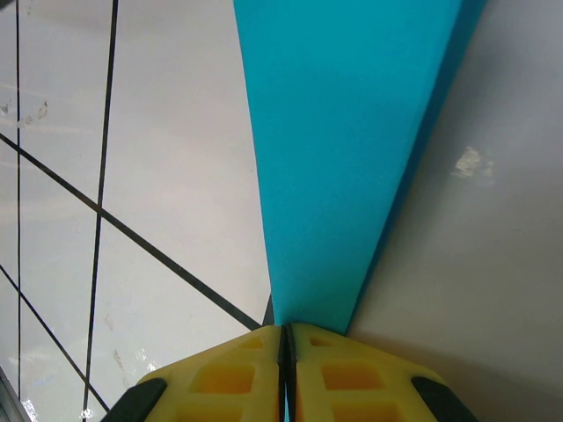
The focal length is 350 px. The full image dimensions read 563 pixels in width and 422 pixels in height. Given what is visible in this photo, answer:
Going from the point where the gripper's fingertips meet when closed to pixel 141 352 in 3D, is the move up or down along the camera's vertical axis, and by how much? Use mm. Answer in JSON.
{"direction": "down", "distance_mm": 24}

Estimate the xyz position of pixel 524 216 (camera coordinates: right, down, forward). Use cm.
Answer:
(4.3, 0.0, 6.1)

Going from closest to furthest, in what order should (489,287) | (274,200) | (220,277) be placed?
(489,287) < (274,200) < (220,277)

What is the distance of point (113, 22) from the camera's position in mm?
131

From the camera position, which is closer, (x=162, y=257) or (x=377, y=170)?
(x=377, y=170)

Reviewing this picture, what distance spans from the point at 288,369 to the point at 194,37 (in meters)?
0.098

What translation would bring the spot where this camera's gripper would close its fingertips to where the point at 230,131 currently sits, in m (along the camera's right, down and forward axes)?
(-0.017, -0.059, 0.008)

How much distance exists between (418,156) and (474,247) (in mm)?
21

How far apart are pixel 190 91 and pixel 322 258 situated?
6.8cm

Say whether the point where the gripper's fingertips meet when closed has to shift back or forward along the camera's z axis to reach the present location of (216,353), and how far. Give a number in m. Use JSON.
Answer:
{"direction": "back", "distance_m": 0.020}

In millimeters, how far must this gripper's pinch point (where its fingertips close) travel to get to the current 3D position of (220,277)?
32

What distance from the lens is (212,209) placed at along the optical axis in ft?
0.360

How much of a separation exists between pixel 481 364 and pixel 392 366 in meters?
0.018

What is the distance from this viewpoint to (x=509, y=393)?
0.216ft

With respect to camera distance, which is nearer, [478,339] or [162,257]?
[478,339]

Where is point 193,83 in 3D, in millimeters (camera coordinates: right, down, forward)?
(-27, -41, 108)

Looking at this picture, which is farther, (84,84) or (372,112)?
(84,84)

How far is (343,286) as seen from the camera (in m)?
0.081

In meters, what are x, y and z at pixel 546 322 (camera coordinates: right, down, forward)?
(0.047, 0.019, 0.061)

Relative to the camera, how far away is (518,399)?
6.5 cm

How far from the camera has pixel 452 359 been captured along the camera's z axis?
7.2 cm

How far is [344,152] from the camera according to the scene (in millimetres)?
76

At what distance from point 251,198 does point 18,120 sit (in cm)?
18.5

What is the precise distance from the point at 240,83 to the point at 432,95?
53mm

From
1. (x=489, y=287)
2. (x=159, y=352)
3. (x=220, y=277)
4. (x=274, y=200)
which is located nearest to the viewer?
(x=489, y=287)

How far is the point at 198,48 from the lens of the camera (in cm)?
10.5

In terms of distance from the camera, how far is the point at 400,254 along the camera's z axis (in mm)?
76
